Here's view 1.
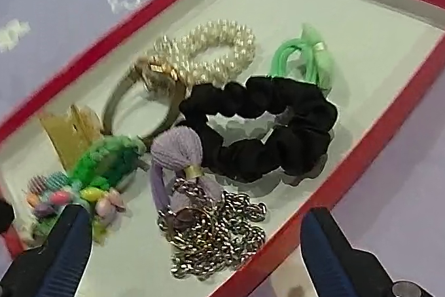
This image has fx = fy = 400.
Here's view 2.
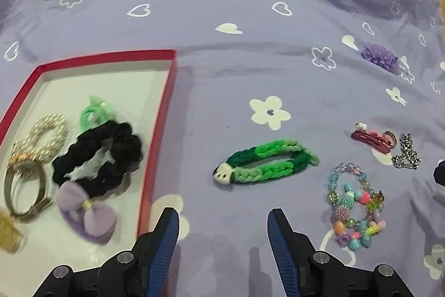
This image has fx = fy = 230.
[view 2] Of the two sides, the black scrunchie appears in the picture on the left.
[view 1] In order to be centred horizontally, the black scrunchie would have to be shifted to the left.
